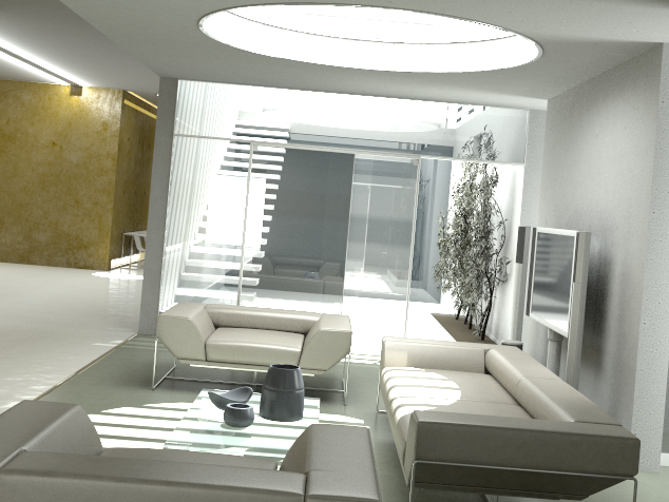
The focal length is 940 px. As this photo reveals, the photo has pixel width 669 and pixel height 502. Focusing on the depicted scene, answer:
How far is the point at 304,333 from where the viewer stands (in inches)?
311

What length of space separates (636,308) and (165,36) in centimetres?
401

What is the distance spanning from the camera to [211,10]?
6.01 meters

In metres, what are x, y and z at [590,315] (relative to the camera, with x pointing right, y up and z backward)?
(1.91, -0.48, -7.00)

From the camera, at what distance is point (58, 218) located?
55.6 ft

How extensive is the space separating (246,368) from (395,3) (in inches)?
122

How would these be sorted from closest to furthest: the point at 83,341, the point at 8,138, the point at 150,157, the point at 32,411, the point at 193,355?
the point at 32,411 < the point at 193,355 < the point at 83,341 < the point at 8,138 < the point at 150,157

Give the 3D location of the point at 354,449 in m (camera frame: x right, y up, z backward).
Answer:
(0.07, -0.75, -3.59)

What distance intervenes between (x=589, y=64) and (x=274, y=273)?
4216 mm

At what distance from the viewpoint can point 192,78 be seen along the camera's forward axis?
965 centimetres

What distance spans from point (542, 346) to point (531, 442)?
14.2 feet

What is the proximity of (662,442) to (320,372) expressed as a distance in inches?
97.6

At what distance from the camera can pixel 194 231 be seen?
9834mm

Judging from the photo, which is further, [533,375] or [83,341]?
[83,341]

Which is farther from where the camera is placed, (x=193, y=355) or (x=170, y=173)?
(x=170, y=173)

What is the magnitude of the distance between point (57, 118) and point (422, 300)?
288 inches

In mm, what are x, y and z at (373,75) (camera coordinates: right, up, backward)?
(345, 1576, -8322)

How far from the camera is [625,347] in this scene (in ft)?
20.2

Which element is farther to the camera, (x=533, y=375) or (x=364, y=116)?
(x=364, y=116)

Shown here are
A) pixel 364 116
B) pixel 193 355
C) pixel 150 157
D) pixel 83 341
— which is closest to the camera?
pixel 193 355

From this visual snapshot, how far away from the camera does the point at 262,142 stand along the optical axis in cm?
973

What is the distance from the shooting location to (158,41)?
7464 millimetres

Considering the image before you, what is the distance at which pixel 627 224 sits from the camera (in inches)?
247
